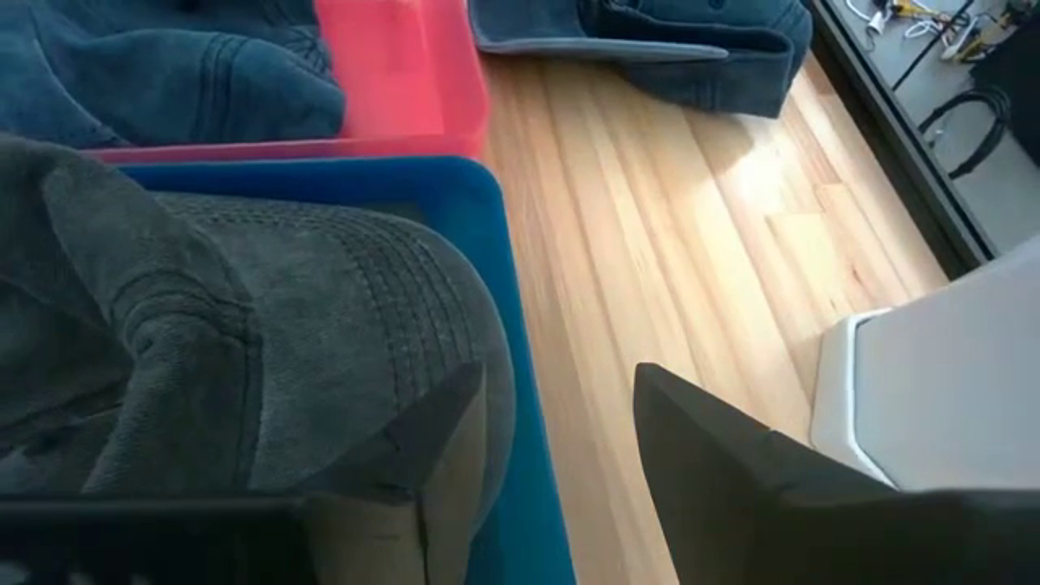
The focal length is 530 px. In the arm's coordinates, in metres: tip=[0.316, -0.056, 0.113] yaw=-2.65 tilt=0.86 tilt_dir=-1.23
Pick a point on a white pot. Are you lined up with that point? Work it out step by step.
White pot: pixel (941, 405)
Going straight down, the gripper lands at: (489, 481)
Offset right in the image ≈ 0.161 m
Offset up in the image ≈ 0.019 m
Image right, in the arm's axes = (cos(yaw), sin(yaw)) = (cos(-2.65), sin(-2.65)) = (-0.882, -0.472)
Image up, in the arm's axes = (-sin(yaw), cos(yaw)) = (0.472, -0.882)
Move = offset right × image right + offset up × image up = 0.161 × (-0.882, -0.472) + 0.019 × (0.472, -0.882) = (-0.133, -0.093) m
Target = tip + move = (0.316, -0.056) + (-0.133, -0.093) = (0.183, -0.149) m
Distance to move = √((-0.133)² + (-0.093)²) = 0.162 m
Lined up (within 0.02 m)? 0.162 ≥ 0.02, so no
